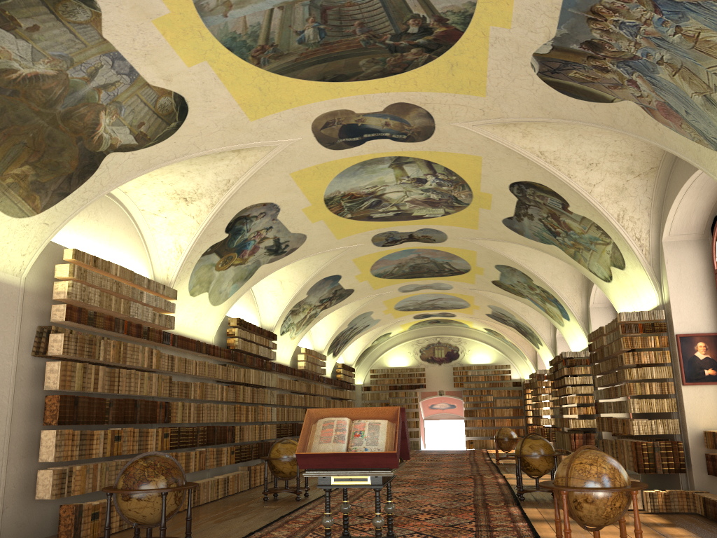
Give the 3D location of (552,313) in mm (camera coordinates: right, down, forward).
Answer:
(7192, 1186, 22981)

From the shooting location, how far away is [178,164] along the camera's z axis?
1233 cm

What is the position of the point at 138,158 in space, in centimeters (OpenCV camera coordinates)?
(-384, -214, 1081)

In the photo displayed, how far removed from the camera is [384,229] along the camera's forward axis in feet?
62.1

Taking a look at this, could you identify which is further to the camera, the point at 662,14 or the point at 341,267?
the point at 341,267

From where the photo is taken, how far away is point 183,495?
28.2ft

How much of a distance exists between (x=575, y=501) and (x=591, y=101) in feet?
19.3

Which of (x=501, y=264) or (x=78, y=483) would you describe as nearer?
(x=78, y=483)

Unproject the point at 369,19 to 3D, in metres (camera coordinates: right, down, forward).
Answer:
(0.16, -3.80, 9.01)

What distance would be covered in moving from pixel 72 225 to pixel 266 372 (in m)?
11.6

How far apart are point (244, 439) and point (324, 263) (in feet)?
20.5

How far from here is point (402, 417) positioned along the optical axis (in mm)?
8612

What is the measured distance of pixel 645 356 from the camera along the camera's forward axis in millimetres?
12295

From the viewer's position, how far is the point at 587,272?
1642 cm

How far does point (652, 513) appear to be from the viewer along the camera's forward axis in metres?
11.6

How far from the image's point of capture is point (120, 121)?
9825 mm

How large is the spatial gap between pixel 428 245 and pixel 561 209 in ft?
23.5

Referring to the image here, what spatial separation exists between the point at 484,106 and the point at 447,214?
649 centimetres

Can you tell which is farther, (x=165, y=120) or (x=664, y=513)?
(x=664, y=513)

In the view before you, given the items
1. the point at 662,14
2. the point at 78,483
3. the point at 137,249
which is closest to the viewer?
the point at 662,14

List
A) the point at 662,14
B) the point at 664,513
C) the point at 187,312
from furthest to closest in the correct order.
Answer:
the point at 187,312
the point at 664,513
the point at 662,14

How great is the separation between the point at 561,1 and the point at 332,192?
841 cm

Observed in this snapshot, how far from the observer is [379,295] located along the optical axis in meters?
27.8
